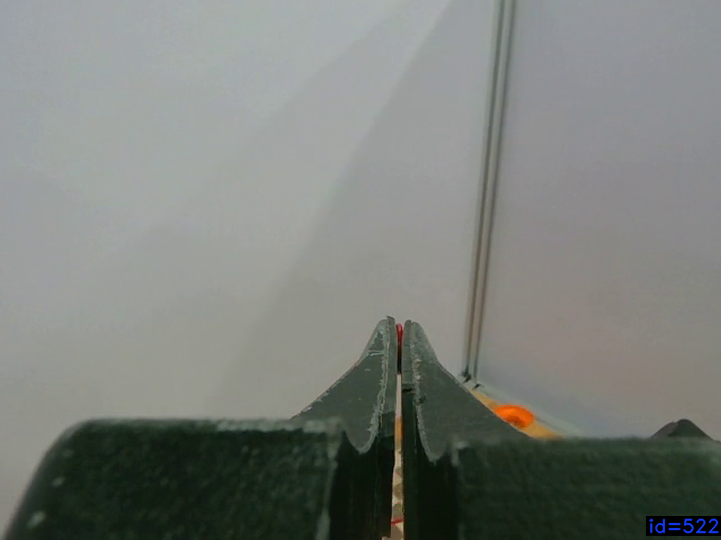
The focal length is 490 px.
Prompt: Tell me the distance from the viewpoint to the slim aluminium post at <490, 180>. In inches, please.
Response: 38.0 inches

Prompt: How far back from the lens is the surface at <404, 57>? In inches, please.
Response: 28.6 inches

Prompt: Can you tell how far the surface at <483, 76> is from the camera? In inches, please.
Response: 34.8 inches

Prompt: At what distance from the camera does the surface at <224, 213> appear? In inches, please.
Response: 23.4 inches

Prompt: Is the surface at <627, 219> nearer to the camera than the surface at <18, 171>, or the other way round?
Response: The surface at <18, 171>

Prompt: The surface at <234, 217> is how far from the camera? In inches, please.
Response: 23.9 inches

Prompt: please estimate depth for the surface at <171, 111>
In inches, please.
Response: 20.4 inches

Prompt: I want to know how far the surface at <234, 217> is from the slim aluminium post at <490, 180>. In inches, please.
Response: 22.0 inches

